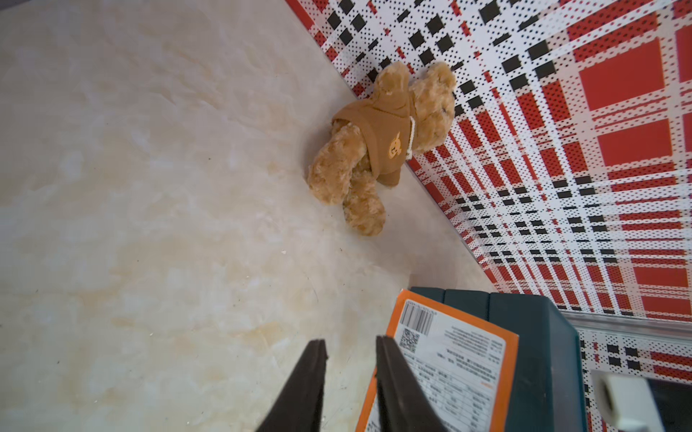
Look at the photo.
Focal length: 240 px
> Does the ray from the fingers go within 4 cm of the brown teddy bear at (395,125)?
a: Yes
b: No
b: No
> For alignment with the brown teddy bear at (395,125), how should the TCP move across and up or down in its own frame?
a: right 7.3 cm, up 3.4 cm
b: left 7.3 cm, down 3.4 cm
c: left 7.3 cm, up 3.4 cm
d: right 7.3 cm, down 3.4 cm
a: right 7.3 cm, up 3.4 cm
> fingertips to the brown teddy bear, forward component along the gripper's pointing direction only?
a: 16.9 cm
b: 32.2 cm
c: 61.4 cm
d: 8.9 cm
b: 32.2 cm
